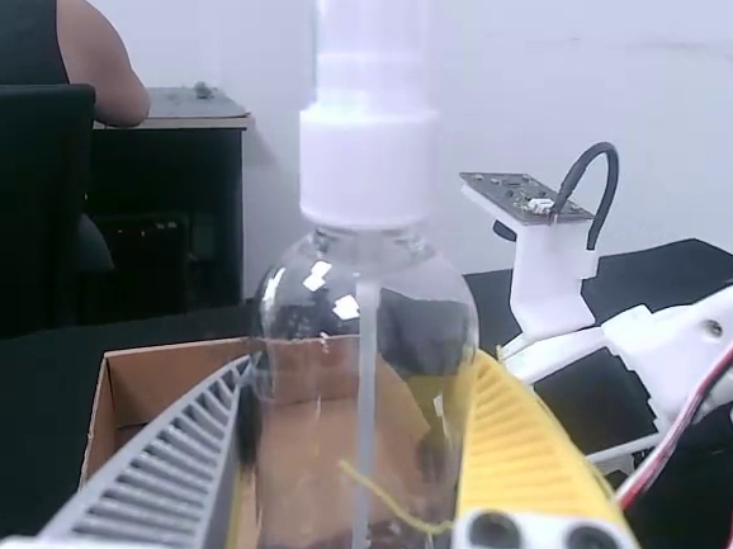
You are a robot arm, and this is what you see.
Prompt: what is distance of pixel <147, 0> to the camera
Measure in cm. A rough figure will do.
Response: 168 centimeters.

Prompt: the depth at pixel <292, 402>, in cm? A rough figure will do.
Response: 10 centimeters.

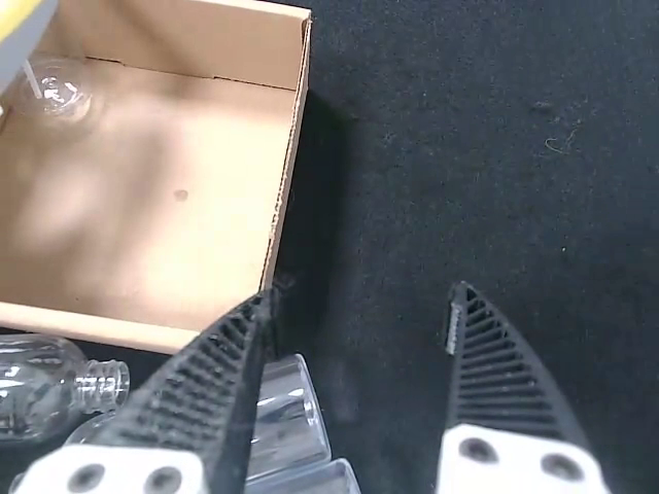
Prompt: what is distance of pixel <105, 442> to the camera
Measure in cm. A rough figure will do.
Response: 8 centimeters.

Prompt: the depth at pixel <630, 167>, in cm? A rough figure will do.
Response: 24 centimeters.

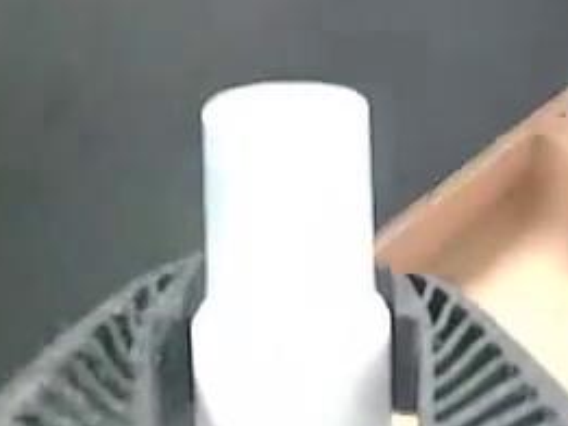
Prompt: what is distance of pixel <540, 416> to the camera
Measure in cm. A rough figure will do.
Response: 10 centimeters.

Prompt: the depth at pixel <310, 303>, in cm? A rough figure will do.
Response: 12 centimeters.

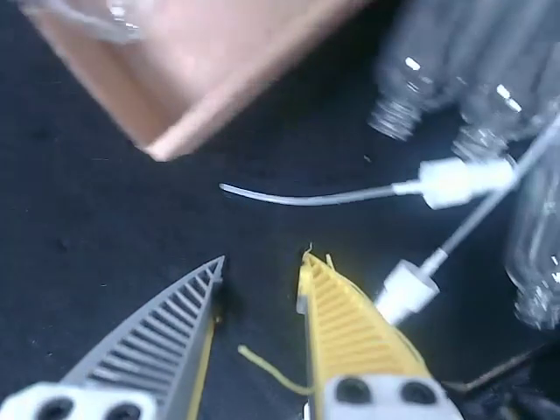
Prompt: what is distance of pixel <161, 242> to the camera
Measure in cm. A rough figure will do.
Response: 24 centimeters.

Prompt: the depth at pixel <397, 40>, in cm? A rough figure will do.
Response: 19 centimeters.

